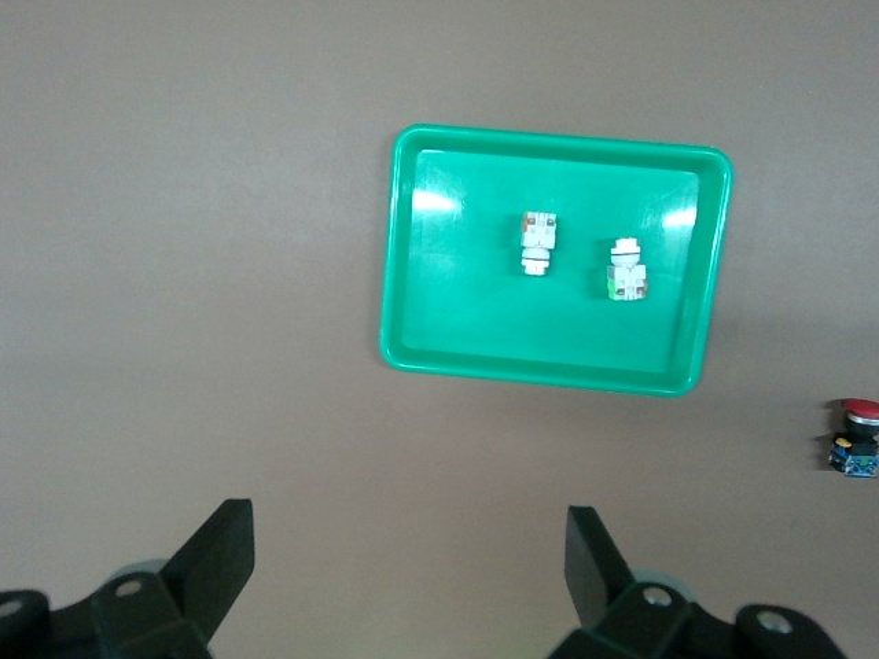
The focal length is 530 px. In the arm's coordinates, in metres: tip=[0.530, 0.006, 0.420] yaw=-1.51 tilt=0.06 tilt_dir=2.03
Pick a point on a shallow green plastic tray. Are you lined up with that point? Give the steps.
Shallow green plastic tray: pixel (405, 302)
Going straight down, the gripper lands at: (457, 348)
Offset right in the image ~ -0.056 m
Offset up in the image ~ 0.051 m
Image right, in the arm's axes = (cos(yaw), sin(yaw)) = (cos(-1.51), sin(-1.51)) = (0.061, -0.998)
Image up, in the arm's axes = (-sin(yaw), cos(yaw)) = (0.998, 0.061)
Move = offset right * image right + offset up * image up = -0.056 * (0.061, -0.998) + 0.051 * (0.998, 0.061) = (0.047, 0.059) m
Target = tip + move = (0.530, 0.006) + (0.047, 0.059) = (0.577, 0.065) m
Distance to move = sqrt(0.047**2 + 0.059**2) = 0.075 m
Lined up (within 0.02 m)? 0.075 >= 0.02, so no
